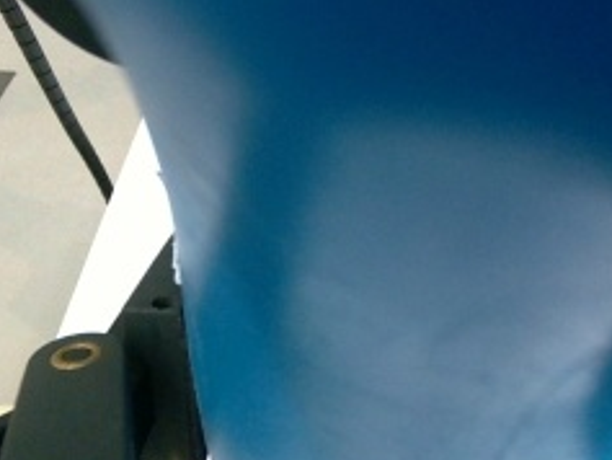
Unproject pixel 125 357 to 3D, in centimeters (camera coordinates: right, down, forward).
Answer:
(-2.4, 1.7, 7.4)

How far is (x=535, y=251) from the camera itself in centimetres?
4.8

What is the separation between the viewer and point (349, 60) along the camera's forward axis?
1.62 inches

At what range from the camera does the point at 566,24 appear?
0.037 metres

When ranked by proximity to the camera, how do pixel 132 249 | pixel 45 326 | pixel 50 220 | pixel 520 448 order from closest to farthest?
pixel 520 448 < pixel 132 249 < pixel 45 326 < pixel 50 220

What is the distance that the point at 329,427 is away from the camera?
0.219ft

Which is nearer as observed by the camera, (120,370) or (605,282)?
(605,282)

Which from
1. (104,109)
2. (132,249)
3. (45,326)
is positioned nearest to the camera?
(132,249)

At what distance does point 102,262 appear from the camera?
1.110ft

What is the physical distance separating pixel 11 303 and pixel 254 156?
2.887ft

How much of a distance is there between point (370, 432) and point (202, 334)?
23 millimetres

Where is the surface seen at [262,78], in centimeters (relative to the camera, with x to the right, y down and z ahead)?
(-0.3, -1.2, 4.4)

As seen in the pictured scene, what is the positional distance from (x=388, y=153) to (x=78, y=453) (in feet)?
0.139

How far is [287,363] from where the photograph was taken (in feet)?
0.204

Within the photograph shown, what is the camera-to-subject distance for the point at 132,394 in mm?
72

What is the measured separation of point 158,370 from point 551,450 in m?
0.053

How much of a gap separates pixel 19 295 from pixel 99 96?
0.491m

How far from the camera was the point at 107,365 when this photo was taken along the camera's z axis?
2.81 inches

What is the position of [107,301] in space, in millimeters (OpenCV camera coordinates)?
(-113, 40, 321)

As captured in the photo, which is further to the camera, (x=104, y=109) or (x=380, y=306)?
(x=104, y=109)

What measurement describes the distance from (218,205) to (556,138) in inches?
1.19

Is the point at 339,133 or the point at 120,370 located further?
the point at 120,370

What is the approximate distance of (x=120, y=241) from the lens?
350 mm
